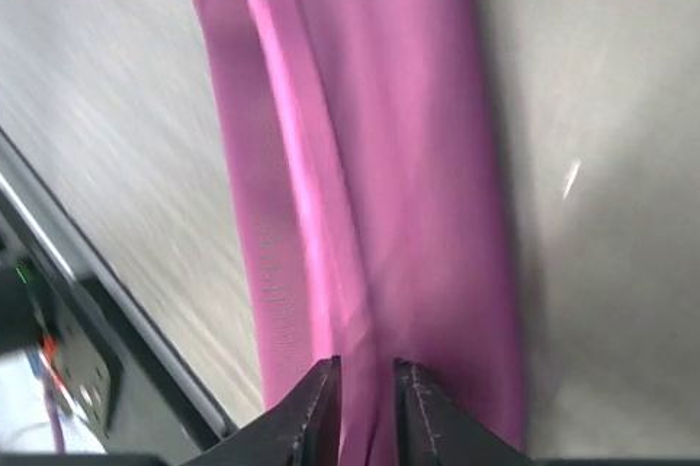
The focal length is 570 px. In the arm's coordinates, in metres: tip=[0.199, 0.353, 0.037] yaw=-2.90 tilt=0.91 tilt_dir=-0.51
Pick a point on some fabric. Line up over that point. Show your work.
Fabric: at (344, 63)
Going straight down, the gripper lands at: (381, 368)
Gap right in the image: about -0.017 m
Gap up in the image: about 0.077 m
Image right, in the arm's axes = (cos(yaw), sin(yaw)) = (cos(-2.90), sin(-2.90)) = (-0.971, -0.239)
Image up, in the arm's axes = (-sin(yaw), cos(yaw)) = (0.239, -0.971)
Move = gap right * image right + gap up * image up = -0.017 * (-0.971, -0.239) + 0.077 * (0.239, -0.971) = (0.035, -0.071) m
Goal = tip + move = (0.199, 0.353) + (0.035, -0.071) = (0.234, 0.282) m
Length of the move = sqrt(0.035^2 + (-0.071)^2) = 0.079 m
Lined up already (within 0.02 m)? 0.079 >= 0.02, so no
